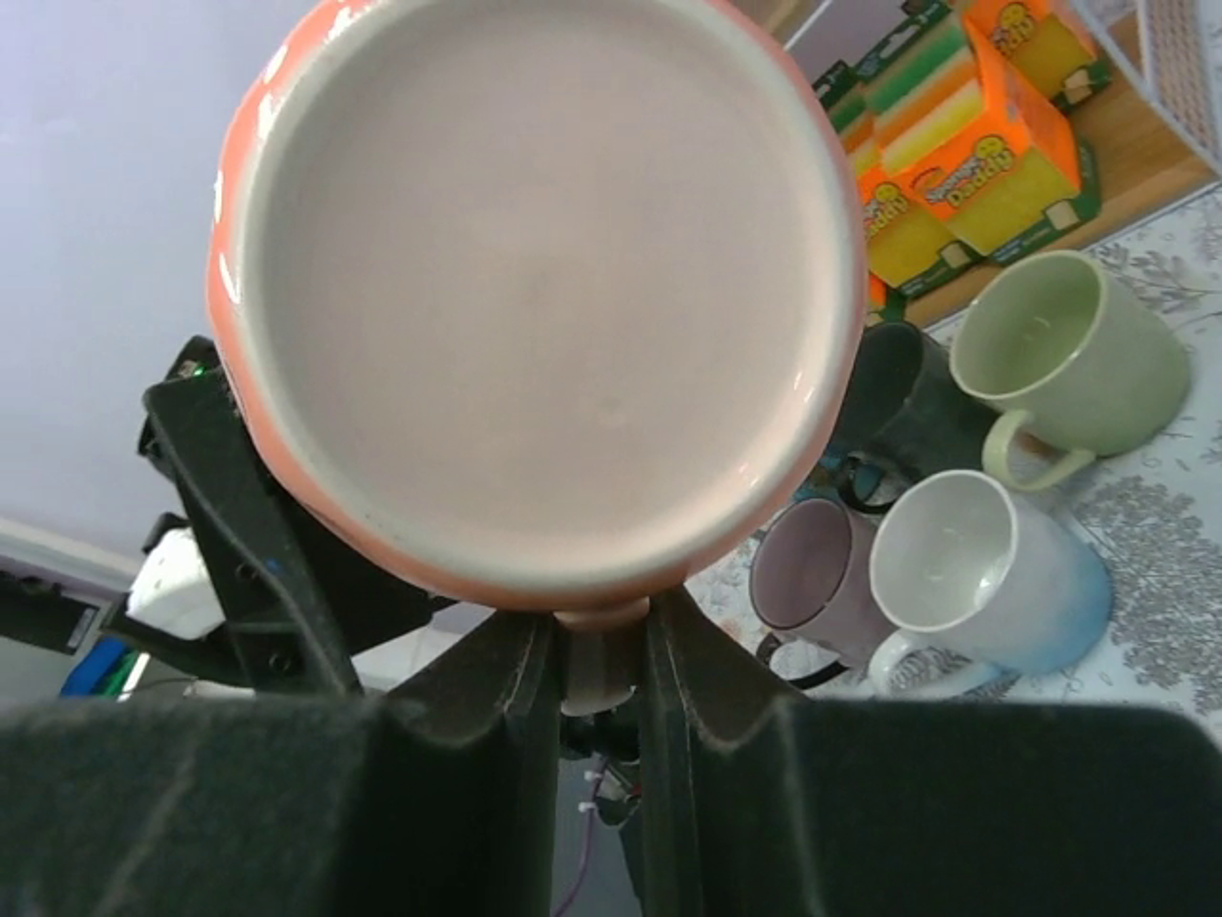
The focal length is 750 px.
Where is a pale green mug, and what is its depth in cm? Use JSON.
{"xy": [1079, 367], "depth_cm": 36.1}
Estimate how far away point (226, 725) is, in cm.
3.3
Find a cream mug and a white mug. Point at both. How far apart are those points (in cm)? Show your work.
Cream mug: pixel (537, 262), depth: about 8.4 cm
White mug: pixel (974, 568), depth: about 43.1 cm
Gap in the image plane: about 23.3 cm
Depth gap = 43.1 - 8.4 = 34.7 cm
Distance = sqrt(gap in the image plane^2 + depth gap^2) = sqrt(23.3^2 + 34.7^2) = 41.8 cm
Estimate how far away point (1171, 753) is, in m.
0.032
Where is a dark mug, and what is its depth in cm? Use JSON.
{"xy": [905, 421], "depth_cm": 45.1}
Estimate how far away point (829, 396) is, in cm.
9.3
